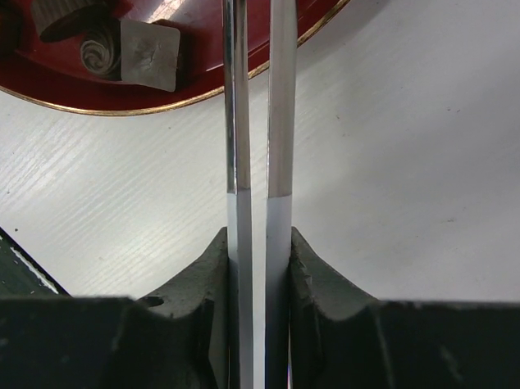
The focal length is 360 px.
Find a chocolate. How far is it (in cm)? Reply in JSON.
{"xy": [66, 15], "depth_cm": 14.9}
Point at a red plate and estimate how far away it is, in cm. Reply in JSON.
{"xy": [39, 74], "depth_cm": 18.1}
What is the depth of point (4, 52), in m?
0.178
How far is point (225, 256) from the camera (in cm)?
10.8
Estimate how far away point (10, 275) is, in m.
0.271
